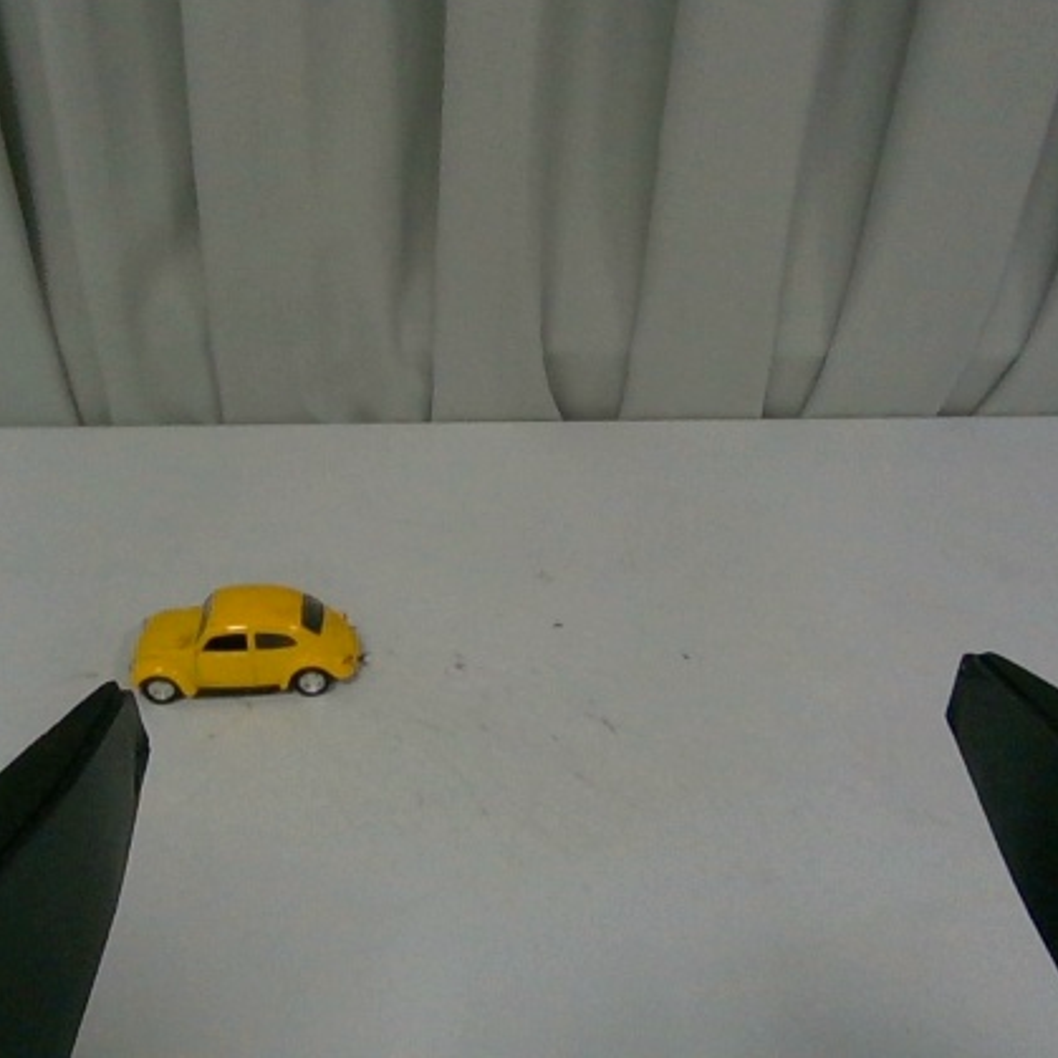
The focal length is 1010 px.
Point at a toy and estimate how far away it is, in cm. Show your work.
Position in the image: (256, 640)
Opposite edges: (138, 648), (357, 636)
Span in the image = √((357 − 138)² + (648 − 636)²) = 219 px
Actual span ≈ 9.7 cm
Distance from the camera = focal length × actual span ÷ span in the image = 1010 × 9.7 ÷ 219 = 44.7 cm
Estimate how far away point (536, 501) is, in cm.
64.4
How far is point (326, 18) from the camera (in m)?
0.530
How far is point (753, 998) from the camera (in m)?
0.340
